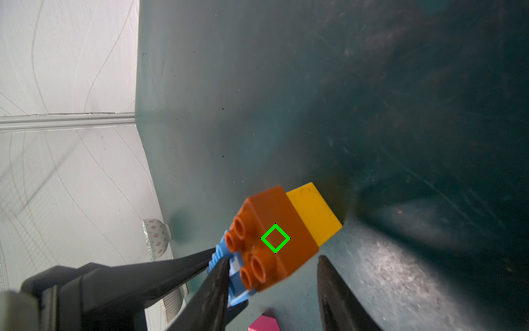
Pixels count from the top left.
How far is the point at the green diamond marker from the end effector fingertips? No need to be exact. It's 0.03 m.
